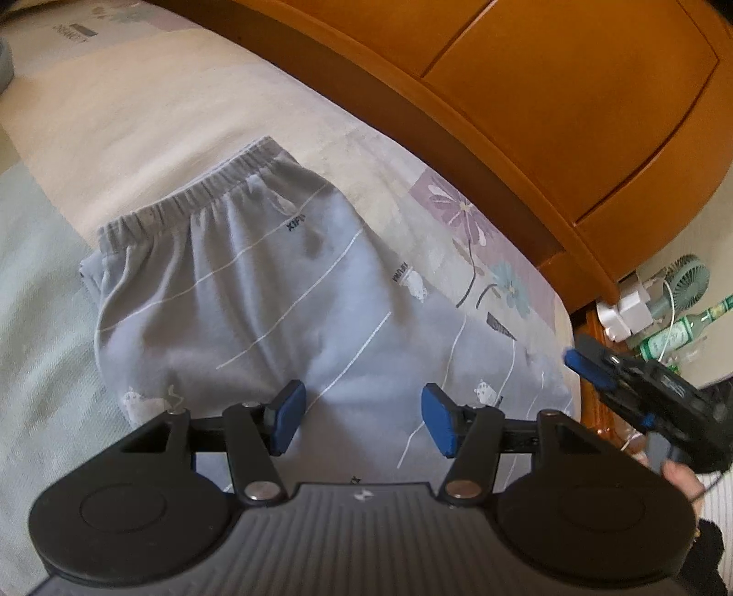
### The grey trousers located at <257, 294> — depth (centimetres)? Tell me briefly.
The camera is 16.3 centimetres from the grey trousers located at <257, 294>.

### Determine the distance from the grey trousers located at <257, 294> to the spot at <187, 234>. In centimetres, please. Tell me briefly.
The distance is about 4.9 centimetres.

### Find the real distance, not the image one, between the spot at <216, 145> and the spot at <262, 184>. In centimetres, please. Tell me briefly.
They're about 9.0 centimetres apart.

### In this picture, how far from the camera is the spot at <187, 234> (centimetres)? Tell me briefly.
15.5 centimetres or so.

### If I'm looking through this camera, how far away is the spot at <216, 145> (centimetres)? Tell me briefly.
Roughly 22.8 centimetres from the viewpoint.

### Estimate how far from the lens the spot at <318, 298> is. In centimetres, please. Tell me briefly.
It's 18.7 centimetres away.

